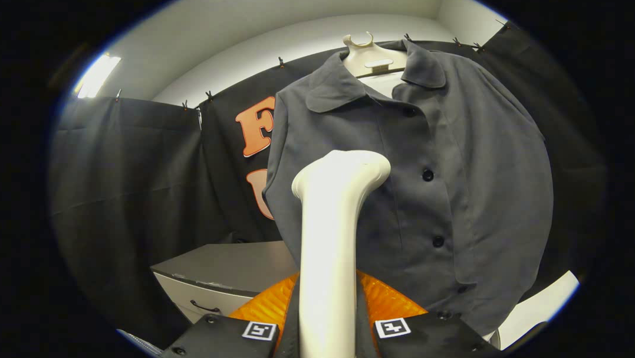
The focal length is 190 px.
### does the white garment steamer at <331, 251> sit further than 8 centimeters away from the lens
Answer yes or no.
yes

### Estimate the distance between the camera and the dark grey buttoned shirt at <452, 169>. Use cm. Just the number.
20.0

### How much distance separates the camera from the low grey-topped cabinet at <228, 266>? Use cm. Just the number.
39.5

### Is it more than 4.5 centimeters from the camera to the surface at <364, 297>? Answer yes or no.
yes

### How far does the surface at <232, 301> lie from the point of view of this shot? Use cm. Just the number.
27.1

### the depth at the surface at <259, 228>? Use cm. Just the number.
105.6

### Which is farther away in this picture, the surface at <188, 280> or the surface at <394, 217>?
surface at <188, 280>

